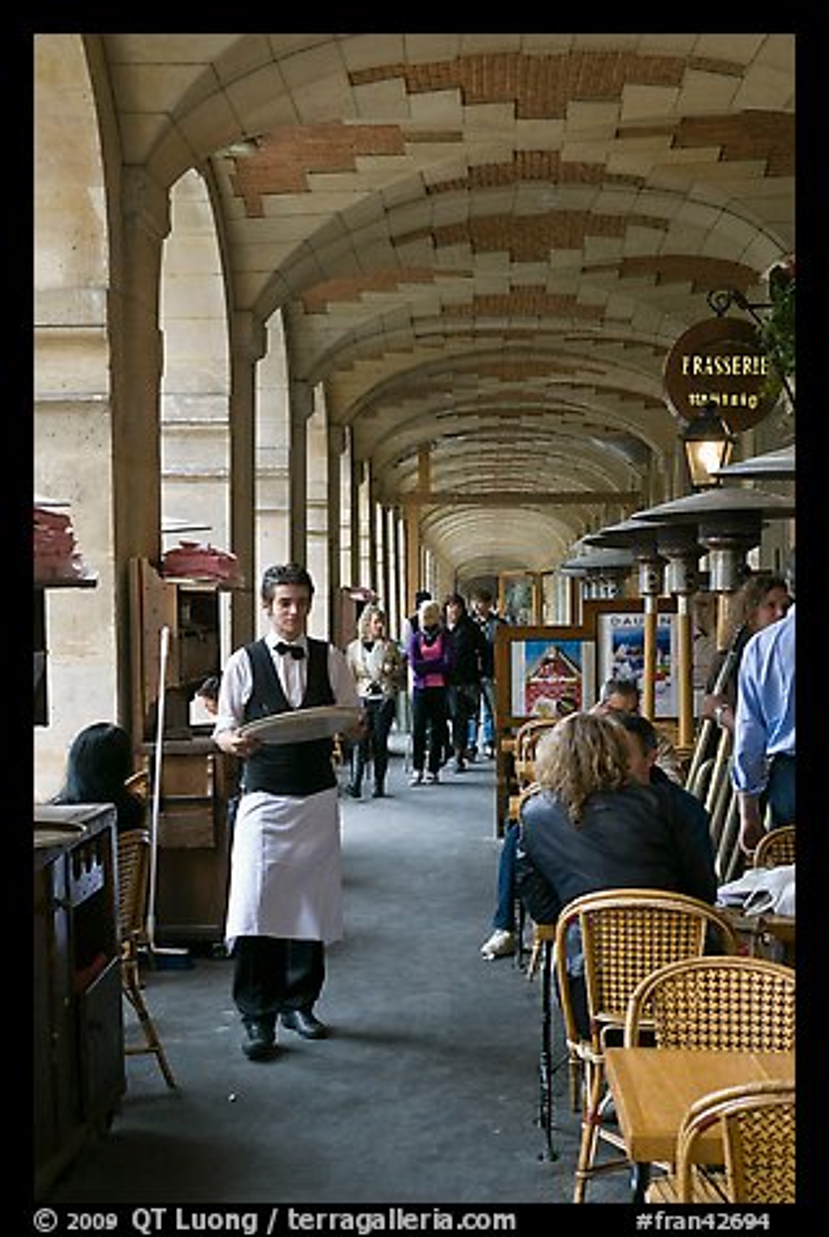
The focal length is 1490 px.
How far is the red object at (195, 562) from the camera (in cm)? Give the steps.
Opposite edges: (162, 558), (239, 566)
Actual span ≈ 37.4 cm
Span in the image = √((239 − 162)² + (566 − 558)²) = 77 px
Distance from the camera = focal length × actual span / span in the image = 1490 × 37.4 / 77 = 723.7 cm
